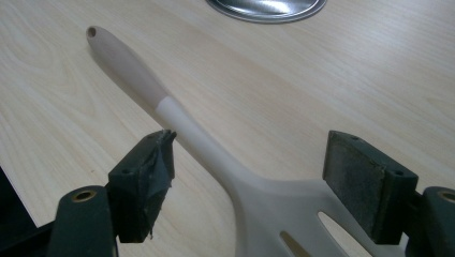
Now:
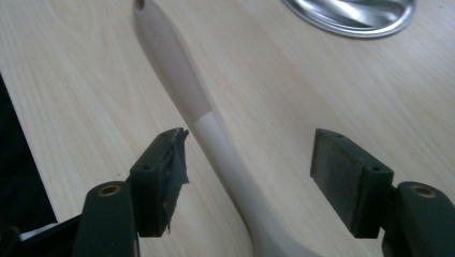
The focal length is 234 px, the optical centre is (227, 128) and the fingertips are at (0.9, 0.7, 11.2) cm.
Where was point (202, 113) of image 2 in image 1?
[159, 100]
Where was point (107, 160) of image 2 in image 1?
[80, 161]
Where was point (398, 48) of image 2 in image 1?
[330, 26]
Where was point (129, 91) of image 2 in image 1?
[93, 102]
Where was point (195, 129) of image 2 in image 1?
[157, 115]
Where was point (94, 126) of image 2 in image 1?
[65, 137]
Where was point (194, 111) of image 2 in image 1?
[155, 104]
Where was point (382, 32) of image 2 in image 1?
[306, 14]
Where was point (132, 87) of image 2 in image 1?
[96, 98]
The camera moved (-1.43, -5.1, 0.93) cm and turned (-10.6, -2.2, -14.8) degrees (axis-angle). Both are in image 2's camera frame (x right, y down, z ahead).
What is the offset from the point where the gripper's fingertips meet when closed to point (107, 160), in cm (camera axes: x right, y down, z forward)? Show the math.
In image 1: (80, 161)
Lens distortion: small
Corrected for the turn = (80, 161) rotated by (10.6, 2.2, 14.8) degrees = (93, 81)
Shift in y = 81 - 160 = -79 px
Pixels from centre = 81 - 128 = -47 px
Depth = (focal length * move down - pixels from centre * move ahead) / shift = (234 * (-5.1) - (-47) * 0.93) / (-79) = (-1193.4 - (-43.71)) / (-79) = -1149.69 / (-79) = 14.6 cm
Right of the camera = (x - centre x) * depth / focal length = (107 - 227) * 14.6 / 234 = -7.5 cm
Down from the camera = (y - centre y) * depth / focal length = (160 - 128) * 14.6 / 234 = 2.0 cm
Offset = (right, down, depth) - fingertips = (-7.5, 2.0, 14.6) - (0.9, 0.7, 11.2) = (-8.4, 1.3, 3.4) cm
Would the fingertips close on that exact spot? no
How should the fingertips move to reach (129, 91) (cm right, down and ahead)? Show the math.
In image 1: (93, 102)
Lens distortion: small
Corrected for the turn = (93, 102) rotated by (10.6, 2.2, 14.8) degrees = (115, 24)
Shift in y = 24 - 91 = -67 px
Pixels from centre = 24 - 128 = -104 px
Depth = (focal length * move down - pixels from centre * move ahead) / shift = (234 * (-5.1) - (-104) * 0.93) / (-67) = (-1193.4 - (-96.72)) / (-67) = -1096.68 / (-67) = 16.4 cm
Right of the camera = (x - centre x) * depth / focal length = (129 - 227) * 16.4 / 234 = -6.9 cm
Down from the camera = (y - centre y) * depth / focal length = (91 - 128) * 16.4 / 234 = -2.6 cm
Offset = (right, down, depth) - fingertips = (-6.9, -2.6, 16.4) - (0.9, 0.7, 11.2) = (-7.8, -3.3, 5.2) cm
Would the fingertips close on that exact spot? no
